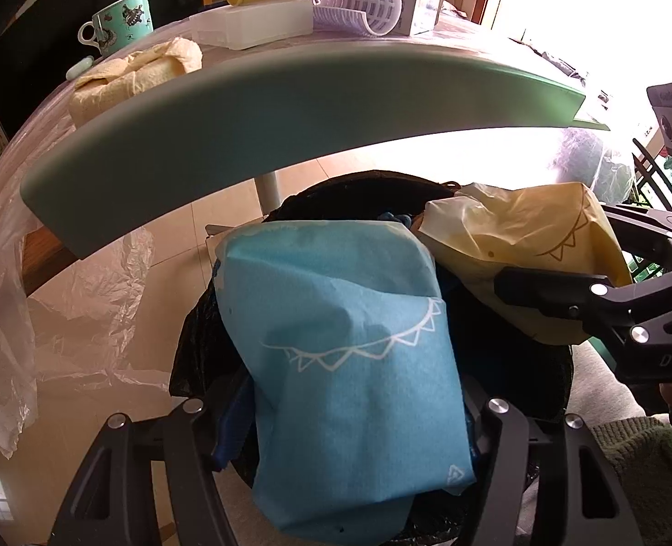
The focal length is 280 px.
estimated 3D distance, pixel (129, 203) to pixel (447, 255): 12.1 cm
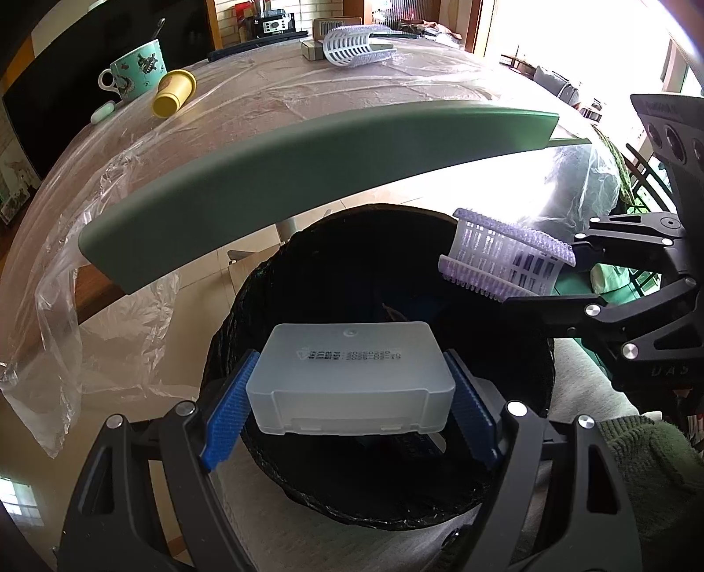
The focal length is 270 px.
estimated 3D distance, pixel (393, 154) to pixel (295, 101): 8.5 cm
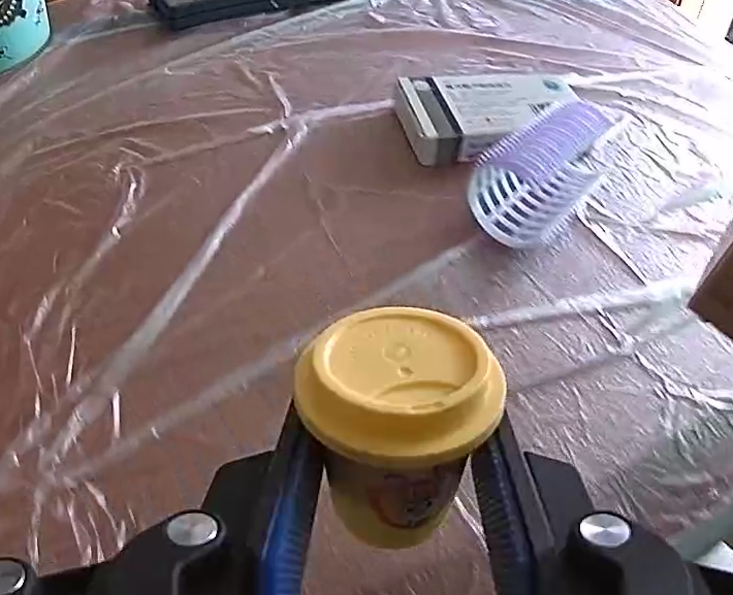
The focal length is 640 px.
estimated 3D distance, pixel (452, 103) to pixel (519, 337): 12.5 cm
